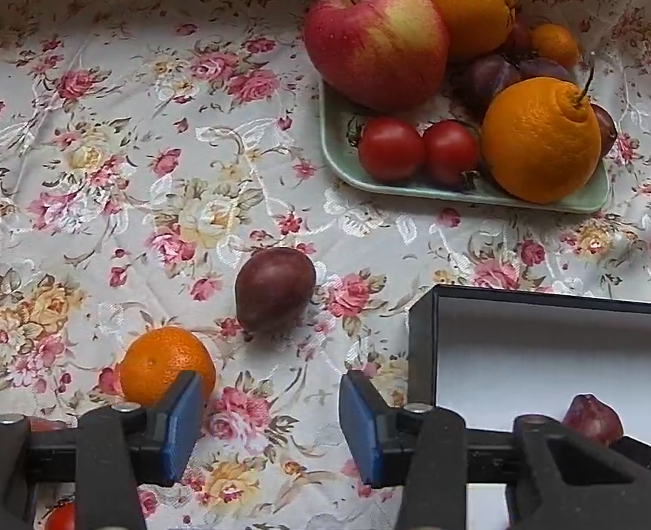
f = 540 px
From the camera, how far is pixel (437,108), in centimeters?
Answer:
31
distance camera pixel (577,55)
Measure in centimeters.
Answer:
32
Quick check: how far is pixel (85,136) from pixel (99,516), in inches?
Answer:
10
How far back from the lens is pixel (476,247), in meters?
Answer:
0.28
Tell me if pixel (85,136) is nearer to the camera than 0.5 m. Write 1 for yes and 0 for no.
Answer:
1
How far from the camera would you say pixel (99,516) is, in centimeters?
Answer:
6
